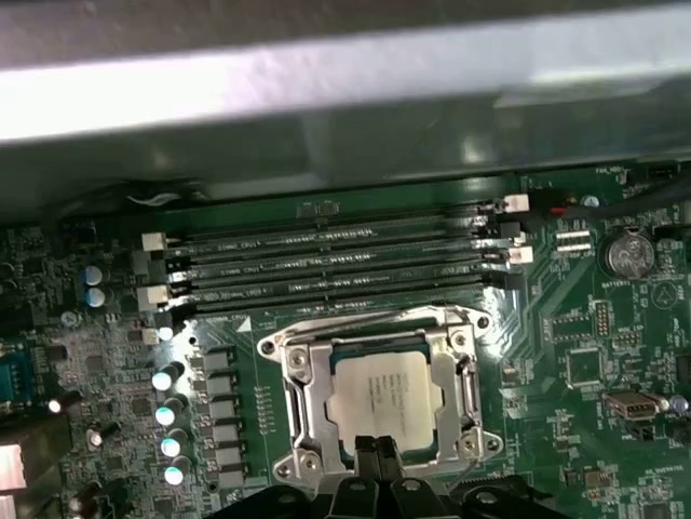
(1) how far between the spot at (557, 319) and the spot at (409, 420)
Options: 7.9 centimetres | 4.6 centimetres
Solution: 7.9 centimetres
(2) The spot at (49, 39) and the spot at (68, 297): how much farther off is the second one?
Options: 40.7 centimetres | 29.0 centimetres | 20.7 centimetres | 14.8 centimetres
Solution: 14.8 centimetres
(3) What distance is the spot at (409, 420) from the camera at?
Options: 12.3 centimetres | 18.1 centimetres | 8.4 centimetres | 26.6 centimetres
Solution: 18.1 centimetres
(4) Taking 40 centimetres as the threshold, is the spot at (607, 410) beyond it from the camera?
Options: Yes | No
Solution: No
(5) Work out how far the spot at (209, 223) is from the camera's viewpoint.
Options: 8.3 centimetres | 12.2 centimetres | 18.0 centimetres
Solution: 18.0 centimetres
